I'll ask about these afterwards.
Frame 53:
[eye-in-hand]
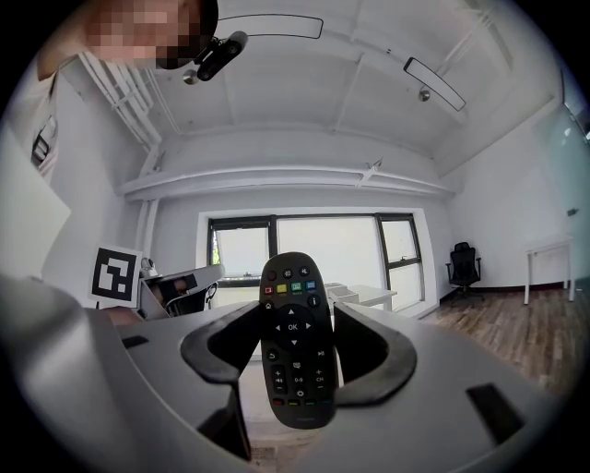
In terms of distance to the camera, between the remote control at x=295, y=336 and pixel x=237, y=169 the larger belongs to pixel x=237, y=169.
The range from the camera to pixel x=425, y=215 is 1.95 m.
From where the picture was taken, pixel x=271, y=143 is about 1.72 m away.
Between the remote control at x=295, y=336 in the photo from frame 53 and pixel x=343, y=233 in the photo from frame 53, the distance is 2.07 m.
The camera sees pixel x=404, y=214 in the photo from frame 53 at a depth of 2.18 m.
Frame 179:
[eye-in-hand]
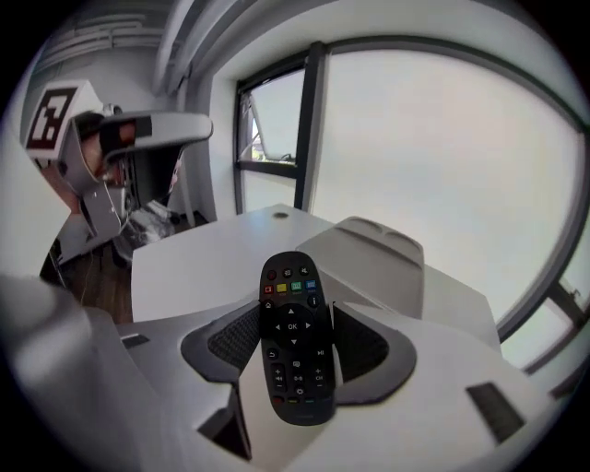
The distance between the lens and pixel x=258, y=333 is 0.10 m.
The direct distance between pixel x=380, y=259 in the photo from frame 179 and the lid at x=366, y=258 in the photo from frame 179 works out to 0.03 m.
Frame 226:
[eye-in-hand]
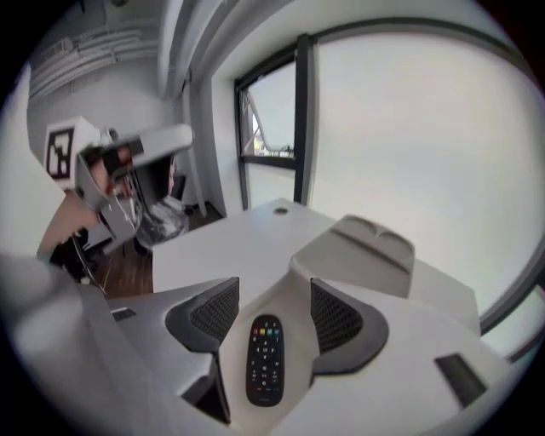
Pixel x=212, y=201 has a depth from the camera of 2.07 m.
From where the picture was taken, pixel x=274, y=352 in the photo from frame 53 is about 0.09 m away.
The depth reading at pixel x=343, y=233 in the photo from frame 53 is 2.04 m.
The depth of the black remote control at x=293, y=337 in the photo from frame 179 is 0.09 m.
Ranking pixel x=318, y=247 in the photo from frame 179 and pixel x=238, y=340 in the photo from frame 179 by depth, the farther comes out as pixel x=318, y=247 in the photo from frame 179.
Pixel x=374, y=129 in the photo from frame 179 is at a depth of 0.55 m.
